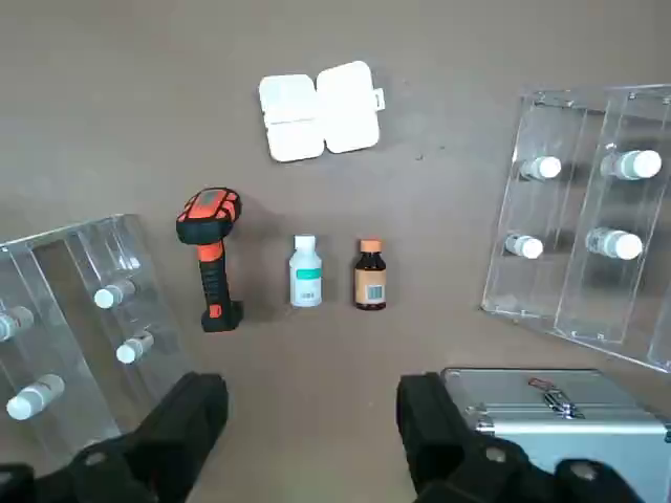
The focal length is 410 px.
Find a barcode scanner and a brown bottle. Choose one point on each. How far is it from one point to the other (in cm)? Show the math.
Barcode scanner: pixel (208, 217), depth ≈ 50.4 cm
Brown bottle: pixel (371, 267), depth ≈ 56.6 cm
Difference in the image plane ≈ 21.8 cm
Depth difference = 56.6 - 50.4 = 6.2 cm
Total distance = √(difference in the image plane² + depth difference²) = √(21.8² + 6.2²) = 22.7 cm
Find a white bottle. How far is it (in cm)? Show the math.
Pixel: (306, 262)
Edge pixels: (305, 235), (305, 306)
Size in pixels = 306 - 235 = 71 px
Physical size ≈ 10.0 cm
Distance from the camera = focal length · physical size / size in pixels = 410 · 10.0 / 71 = 57.7 cm
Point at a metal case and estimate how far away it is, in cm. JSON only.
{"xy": [562, 414], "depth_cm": 49.9}
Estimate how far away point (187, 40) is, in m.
0.55
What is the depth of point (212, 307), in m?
0.54
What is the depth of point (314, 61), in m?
0.55
